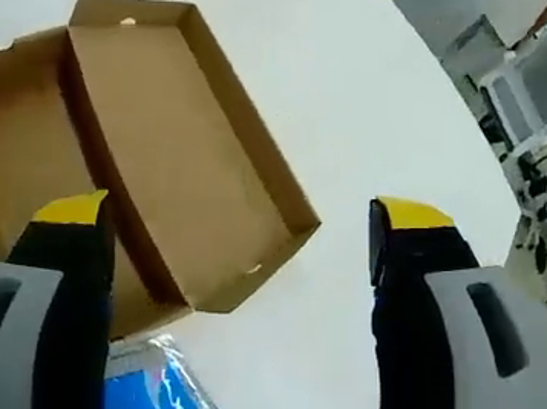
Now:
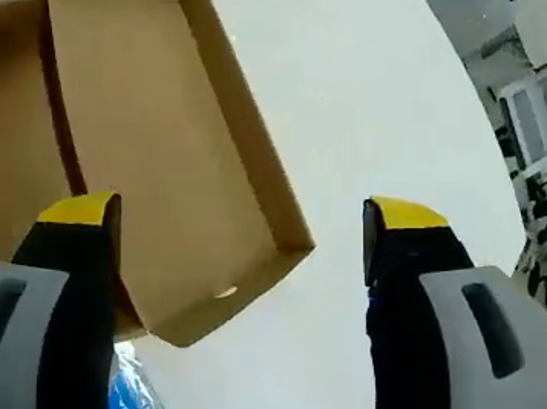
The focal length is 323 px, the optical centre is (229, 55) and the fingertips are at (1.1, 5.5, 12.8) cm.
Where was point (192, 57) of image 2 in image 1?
[197, 76]
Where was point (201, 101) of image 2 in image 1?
[210, 113]
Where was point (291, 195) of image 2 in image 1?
[297, 185]
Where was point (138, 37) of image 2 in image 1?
[150, 62]
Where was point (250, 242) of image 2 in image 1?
[265, 228]
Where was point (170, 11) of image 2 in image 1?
[173, 37]
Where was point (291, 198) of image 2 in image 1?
[297, 188]
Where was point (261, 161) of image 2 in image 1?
[268, 159]
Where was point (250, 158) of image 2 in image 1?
[257, 158]
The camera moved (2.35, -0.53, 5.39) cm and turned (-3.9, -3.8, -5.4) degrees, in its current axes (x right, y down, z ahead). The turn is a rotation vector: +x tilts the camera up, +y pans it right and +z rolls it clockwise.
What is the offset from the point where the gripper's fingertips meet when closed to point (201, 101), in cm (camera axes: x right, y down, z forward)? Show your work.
Match in image 1: (210, 113)
Lens distortion: small
With the camera's turn undone = (210, 113) rotated by (3.9, 3.8, 5.4) degrees = (227, 89)
Shift in x = 227 − 201 = 26 px
Pixels from centre = 227 − 229 = -2 px
Depth = (focal length × move right − pixels from centre × move ahead) ÷ shift = (323 × 2.35 − (-2) × 5.39) ÷ 26 = (759.05 − (-10.78)) ÷ 26 = 769.83 ÷ 26 = 29.6 cm
Right of the camera = (x − centre x) × depth ÷ focal length = (201 − 229) × 29.6 ÷ 323 = -2.6 cm
Down from the camera = (y − centre y) × depth ÷ focal length = (101 − 55) × 29.6 ÷ 323 = 4.2 cm
Offset = (right, down, depth) − fingertips = (-2.6, 4.2, 29.6) − (1.1, 5.5, 12.8) = (-3.7, -1.3, 16.8) cm
Between the fingers? no
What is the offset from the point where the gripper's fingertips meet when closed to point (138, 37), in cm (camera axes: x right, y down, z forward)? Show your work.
Match in image 1: (150, 62)
Lens distortion: small
With the camera's turn undone = (150, 62) rotated by (3.9, 3.8, 5.4) degrees = (173, 34)
Shift in x = 173 − 138 = 35 px
Pixels from centre = 173 − 229 = -56 px
Depth = (focal length × move right − pixels from centre × move ahead) ÷ shift = (323 × 2.35 − (-56) × 5.39) ÷ 35 = (759.05 − (-301.84)) ÷ 35 = 1060.89 ÷ 35 = 30.3 cm
Right of the camera ≈ -8.8 cm
Down from the camera ≈ -1.7 cm
Offset = (right, down, depth) − fingertips = (-8.8, -1.7, 30.3) − (1.1, 5.5, 12.8) = (-9.9, -7.2, 17.5) cm
Between the fingers? no
